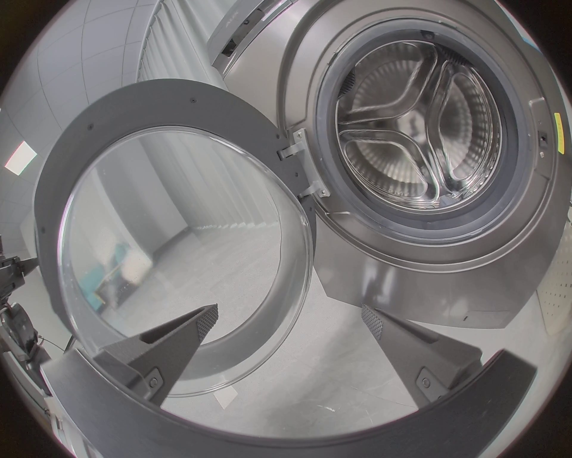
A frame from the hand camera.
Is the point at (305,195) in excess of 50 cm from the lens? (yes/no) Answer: No
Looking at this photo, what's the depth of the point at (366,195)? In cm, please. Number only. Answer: 28.0
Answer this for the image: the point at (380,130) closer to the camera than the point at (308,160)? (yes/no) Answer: No
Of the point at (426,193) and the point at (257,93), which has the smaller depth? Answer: point at (257,93)
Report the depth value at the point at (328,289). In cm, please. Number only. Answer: 48.0
